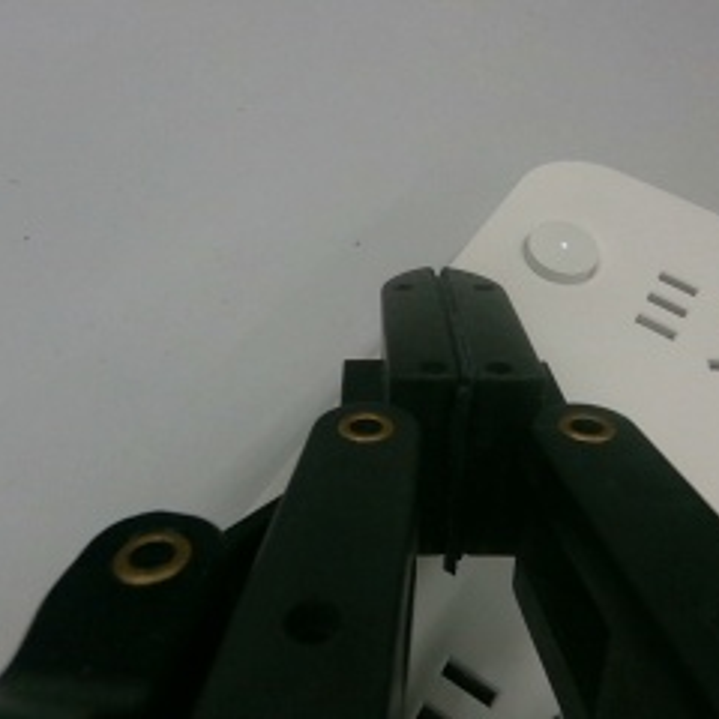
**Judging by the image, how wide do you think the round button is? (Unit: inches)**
0.6 in.

